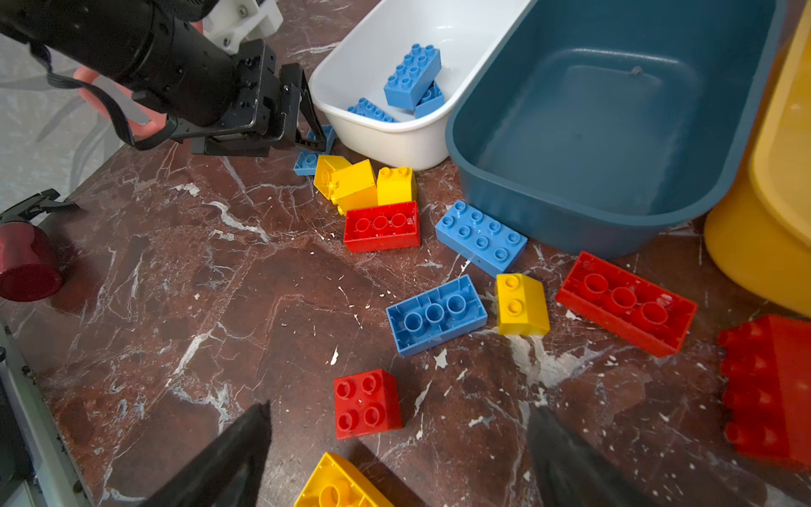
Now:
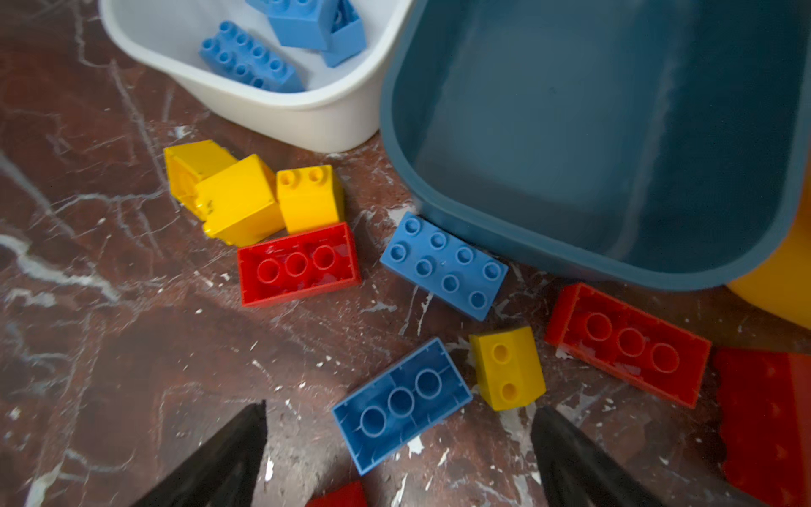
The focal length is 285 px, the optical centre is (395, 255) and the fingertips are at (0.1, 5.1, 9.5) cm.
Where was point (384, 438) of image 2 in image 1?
[418, 332]
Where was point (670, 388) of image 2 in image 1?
[659, 337]
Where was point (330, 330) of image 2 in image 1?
[393, 274]
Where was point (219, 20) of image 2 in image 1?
[360, 96]
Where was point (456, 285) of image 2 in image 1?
[485, 243]
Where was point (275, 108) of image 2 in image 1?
[382, 131]
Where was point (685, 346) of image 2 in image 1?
[673, 305]
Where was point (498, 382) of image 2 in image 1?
[506, 300]
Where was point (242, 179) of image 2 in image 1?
[359, 170]
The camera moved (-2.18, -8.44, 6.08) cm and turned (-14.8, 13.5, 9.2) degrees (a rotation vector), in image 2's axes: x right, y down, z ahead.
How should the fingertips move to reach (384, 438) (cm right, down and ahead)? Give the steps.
In image 1: (418, 332)
Lens distortion: small
Without the rotation = (418, 332) rotated by (14.8, -13.5, -9.2) degrees = (357, 258)
Parallax in y = 258 - 438 = -180 px
Pixels from centre = 258 - 255 = 3 px
Depth = (focal length · move down - pixels from centre · move ahead) / parallax = (285 · (-8.44) - 3 · 6.08) / (-180) = (-2405.4 - 18.24) / (-180) = -2423.64 / (-180) = 13.5 cm
Right of the camera ≈ -0.5 cm
Down from the camera ≈ 8.1 cm
From the fingertips = (right, down, depth) - fingertips = (-0.5, 8.1, 13.5) - (0.1, 5.1, 9.5) = (-0.6, 3.0, 4.0) cm
If I closed now, would that point be between the fingertips? no
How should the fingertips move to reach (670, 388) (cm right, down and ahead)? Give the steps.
In image 1: (659, 337)
Lens distortion: small
Without the rotation = (659, 337) rotated by (14.8, -13.5, -9.2) degrees = (554, 224)
Parallax in y = 224 - 388 = -164 px
Pixels from centre = 224 - 255 = -31 px
Depth = (focal length · move down - pixels from centre · move ahead) / parallax = (285 · (-8.44) - (-31) · 6.08) / (-164) = (-2405.4 - (-188.48)) / (-164) = -2216.92 / (-164) = 13.5 cm
Right of the camera ≈ 13.1 cm
Down from the camera ≈ 5.9 cm
From the fingertips = (right, down, depth) - fingertips = (13.1, 5.9, 13.5) - (0.1, 5.1, 9.5) = (13.0, 0.8, 4.0) cm
If I closed now, would that point be between the fingertips? no
